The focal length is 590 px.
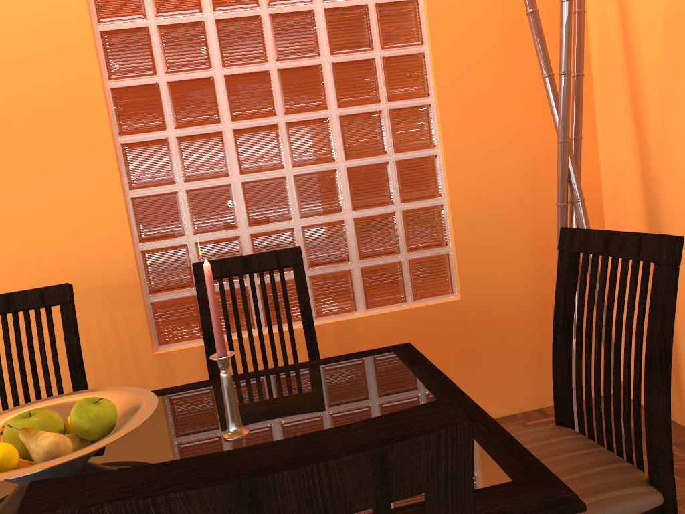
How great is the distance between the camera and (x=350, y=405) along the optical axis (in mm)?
1009

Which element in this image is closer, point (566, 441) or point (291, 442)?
point (291, 442)

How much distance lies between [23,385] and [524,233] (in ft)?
5.41

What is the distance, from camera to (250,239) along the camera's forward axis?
2.01 metres

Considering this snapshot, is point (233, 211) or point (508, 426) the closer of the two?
point (233, 211)

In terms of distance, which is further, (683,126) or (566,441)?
(683,126)

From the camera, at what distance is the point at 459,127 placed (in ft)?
6.80

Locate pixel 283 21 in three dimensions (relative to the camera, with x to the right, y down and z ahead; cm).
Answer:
(-19, -78, 196)

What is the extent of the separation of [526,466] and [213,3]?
172cm

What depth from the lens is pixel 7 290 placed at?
189cm

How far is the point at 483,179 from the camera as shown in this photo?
2107mm

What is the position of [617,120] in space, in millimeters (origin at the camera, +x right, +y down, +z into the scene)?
(942, -468, 2031)

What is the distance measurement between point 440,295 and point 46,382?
1291 mm

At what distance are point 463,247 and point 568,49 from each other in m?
0.73

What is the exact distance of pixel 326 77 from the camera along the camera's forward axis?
2004 mm

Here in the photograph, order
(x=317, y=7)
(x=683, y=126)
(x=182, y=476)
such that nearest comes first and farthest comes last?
(x=182, y=476) < (x=683, y=126) < (x=317, y=7)

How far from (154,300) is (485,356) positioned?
1191 mm

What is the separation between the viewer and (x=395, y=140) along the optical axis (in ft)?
6.75

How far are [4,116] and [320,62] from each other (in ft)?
3.31

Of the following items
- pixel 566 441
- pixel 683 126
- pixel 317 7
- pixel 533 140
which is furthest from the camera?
pixel 533 140

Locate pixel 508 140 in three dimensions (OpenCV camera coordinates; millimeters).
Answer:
(588, -412, 2108)

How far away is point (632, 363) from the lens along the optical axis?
2.17 metres

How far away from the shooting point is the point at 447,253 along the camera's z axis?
2.12 meters
